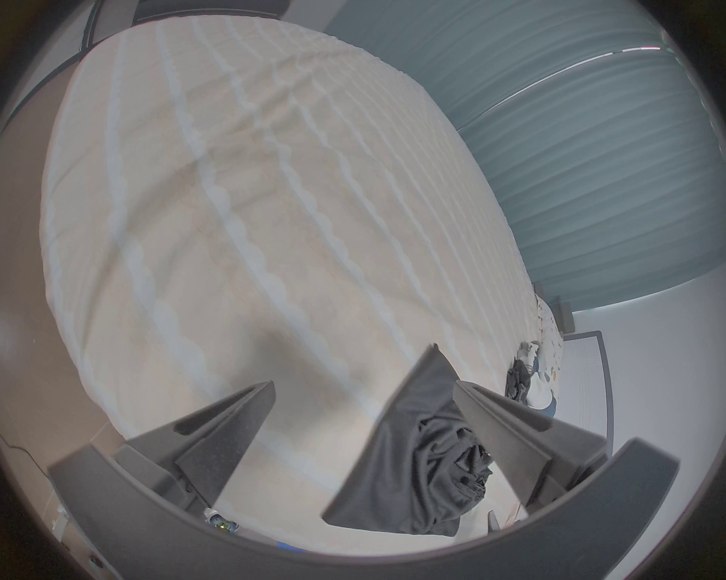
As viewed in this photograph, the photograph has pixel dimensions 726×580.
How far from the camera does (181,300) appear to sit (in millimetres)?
100

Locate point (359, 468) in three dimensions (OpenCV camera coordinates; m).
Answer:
(-0.003, 0.161, 0.139)

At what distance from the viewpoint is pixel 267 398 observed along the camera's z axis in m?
0.082

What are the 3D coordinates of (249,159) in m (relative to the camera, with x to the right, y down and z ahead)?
(-0.105, -0.121, 0.145)

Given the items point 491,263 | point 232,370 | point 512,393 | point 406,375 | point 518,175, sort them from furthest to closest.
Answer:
point 518,175 → point 491,263 → point 512,393 → point 406,375 → point 232,370

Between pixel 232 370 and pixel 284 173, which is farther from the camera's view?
pixel 284 173

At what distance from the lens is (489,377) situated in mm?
350

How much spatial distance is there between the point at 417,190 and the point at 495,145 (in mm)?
1316

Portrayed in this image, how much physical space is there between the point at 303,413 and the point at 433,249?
0.279 metres

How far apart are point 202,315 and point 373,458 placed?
18.2 cm

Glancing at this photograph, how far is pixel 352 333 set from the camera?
17.7cm

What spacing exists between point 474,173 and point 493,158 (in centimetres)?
65.5

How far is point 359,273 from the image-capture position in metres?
0.197

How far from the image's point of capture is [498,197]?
3.830ft

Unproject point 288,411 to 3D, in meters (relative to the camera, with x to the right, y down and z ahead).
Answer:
(-0.055, 0.090, 0.126)

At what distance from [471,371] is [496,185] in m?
1.442

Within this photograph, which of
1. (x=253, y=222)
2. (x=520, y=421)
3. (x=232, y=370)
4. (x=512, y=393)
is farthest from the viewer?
(x=512, y=393)

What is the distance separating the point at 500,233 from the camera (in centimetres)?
69.9

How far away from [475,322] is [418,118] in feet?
2.006

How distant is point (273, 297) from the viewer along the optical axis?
0.142 metres

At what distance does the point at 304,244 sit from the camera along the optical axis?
167 mm

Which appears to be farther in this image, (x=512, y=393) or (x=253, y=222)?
(x=512, y=393)

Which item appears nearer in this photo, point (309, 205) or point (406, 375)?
point (309, 205)
